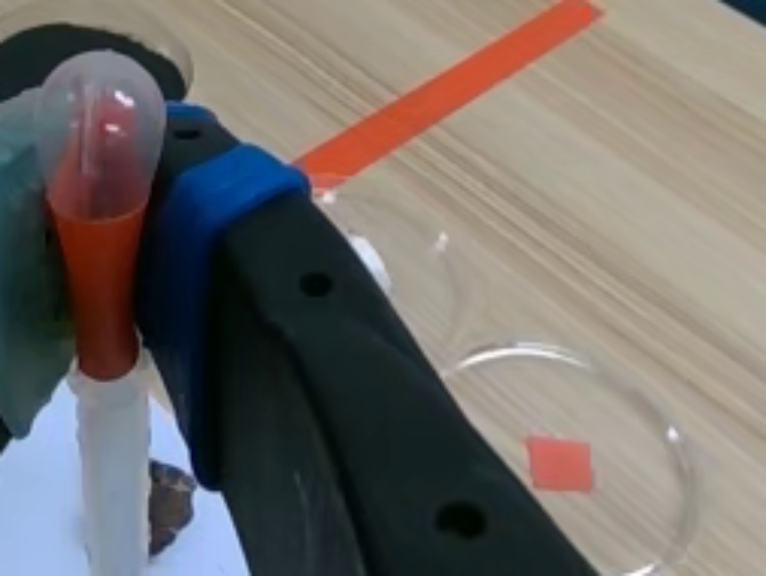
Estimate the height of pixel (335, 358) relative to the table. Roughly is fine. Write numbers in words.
twenty-seven centimetres

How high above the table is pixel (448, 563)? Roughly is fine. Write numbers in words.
twenty-seven centimetres

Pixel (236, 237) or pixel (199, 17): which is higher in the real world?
pixel (236, 237)

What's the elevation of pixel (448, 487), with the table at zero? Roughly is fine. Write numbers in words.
twenty-seven centimetres

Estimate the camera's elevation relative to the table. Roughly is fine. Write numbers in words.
thirty-three centimetres

